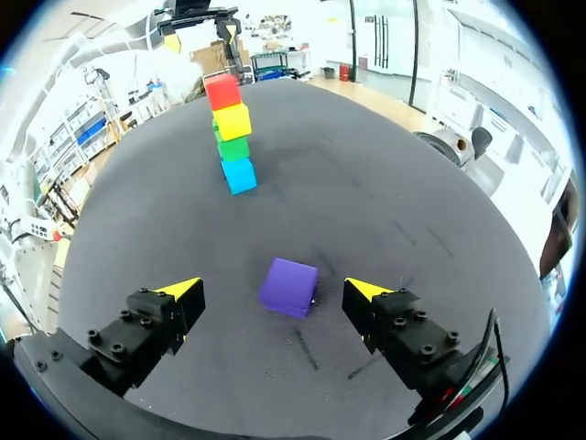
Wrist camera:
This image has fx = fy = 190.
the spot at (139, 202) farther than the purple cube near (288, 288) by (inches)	4.8
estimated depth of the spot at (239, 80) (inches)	80.6
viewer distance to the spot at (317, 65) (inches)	147.7
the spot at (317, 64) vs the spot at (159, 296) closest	spot at (159, 296)
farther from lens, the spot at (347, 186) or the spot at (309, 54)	spot at (309, 54)
